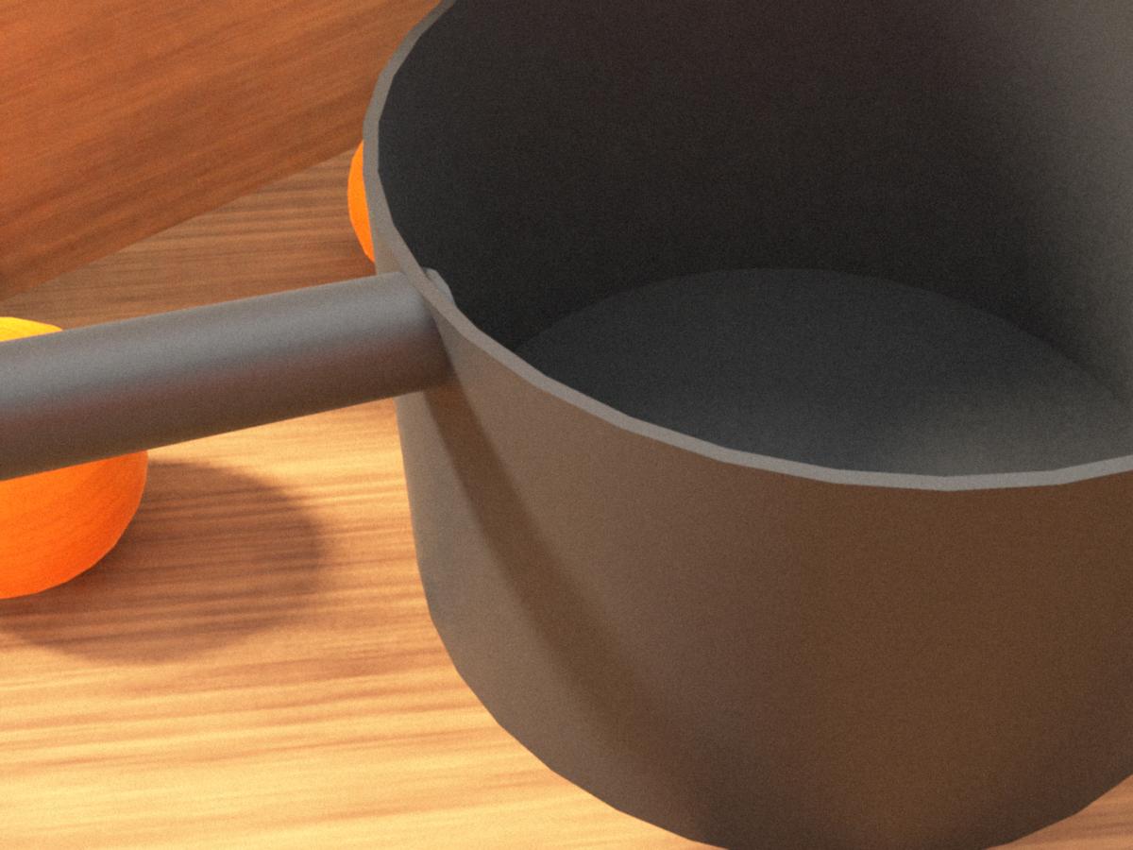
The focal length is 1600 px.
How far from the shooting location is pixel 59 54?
42.8 centimetres

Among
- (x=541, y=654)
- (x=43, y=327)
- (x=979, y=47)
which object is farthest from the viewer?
(x=979, y=47)

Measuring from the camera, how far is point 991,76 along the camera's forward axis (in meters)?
0.406

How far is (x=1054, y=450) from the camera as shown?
0.409m

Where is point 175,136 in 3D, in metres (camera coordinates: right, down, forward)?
(-0.114, -0.084, 0.466)

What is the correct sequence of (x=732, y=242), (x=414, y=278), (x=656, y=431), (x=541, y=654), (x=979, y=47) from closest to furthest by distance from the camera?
1. (x=656, y=431)
2. (x=414, y=278)
3. (x=541, y=654)
4. (x=979, y=47)
5. (x=732, y=242)

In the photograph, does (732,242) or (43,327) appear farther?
(732,242)

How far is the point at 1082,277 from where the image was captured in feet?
1.374

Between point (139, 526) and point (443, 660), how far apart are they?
0.088 metres

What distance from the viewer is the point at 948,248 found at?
444mm

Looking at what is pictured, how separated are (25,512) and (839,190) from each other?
0.231 meters

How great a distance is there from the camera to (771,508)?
25.6 centimetres

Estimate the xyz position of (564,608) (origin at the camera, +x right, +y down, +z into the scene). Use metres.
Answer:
(0.000, 0.034, 0.301)

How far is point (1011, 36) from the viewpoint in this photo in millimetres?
397

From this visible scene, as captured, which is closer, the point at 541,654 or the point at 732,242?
the point at 541,654

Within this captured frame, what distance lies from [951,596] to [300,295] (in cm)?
12.1

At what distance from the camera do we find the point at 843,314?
1.469 feet

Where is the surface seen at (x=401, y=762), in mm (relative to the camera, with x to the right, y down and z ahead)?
(-36, 73, 347)

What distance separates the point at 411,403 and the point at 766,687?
0.291 ft

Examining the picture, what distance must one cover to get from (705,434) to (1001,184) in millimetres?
103

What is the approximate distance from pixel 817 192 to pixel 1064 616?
19.6 cm

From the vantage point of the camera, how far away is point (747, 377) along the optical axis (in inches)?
16.91
